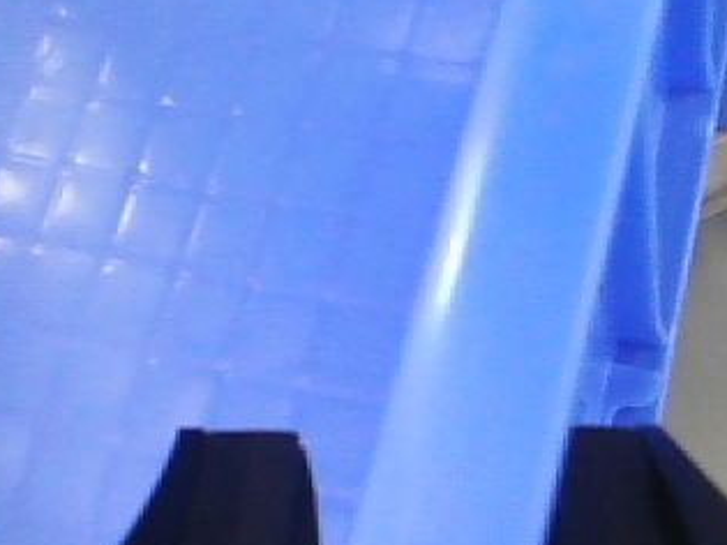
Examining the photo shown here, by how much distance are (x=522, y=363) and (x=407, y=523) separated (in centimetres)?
1.9

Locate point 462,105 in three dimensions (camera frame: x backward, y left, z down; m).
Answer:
(-0.286, -0.025, -0.042)

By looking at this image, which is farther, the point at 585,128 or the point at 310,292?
the point at 310,292

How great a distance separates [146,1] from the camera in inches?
12.12

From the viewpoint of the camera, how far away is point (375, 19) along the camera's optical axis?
11.76 inches

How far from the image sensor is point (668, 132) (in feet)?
0.70

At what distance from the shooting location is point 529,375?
0.373ft

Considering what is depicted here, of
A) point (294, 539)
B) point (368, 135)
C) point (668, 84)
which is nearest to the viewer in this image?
point (294, 539)

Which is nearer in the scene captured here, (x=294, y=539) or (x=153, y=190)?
(x=294, y=539)

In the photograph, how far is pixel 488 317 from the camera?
120mm

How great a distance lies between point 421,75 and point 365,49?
1.7cm

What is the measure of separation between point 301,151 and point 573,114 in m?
0.17

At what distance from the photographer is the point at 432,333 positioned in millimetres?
123

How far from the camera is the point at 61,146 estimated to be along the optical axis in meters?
0.30

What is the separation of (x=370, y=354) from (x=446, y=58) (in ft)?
0.26

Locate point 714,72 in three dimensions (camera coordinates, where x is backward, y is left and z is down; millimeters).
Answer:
(-220, -69, -39)

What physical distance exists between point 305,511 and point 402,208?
19.0cm

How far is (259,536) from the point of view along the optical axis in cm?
9.5

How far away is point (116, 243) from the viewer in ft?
0.98

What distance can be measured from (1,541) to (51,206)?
0.09 metres

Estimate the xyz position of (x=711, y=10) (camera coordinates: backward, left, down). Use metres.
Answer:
(-0.208, -0.065, -0.049)

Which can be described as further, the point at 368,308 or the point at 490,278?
the point at 368,308

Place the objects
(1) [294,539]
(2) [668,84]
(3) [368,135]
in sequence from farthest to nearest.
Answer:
(3) [368,135], (2) [668,84], (1) [294,539]
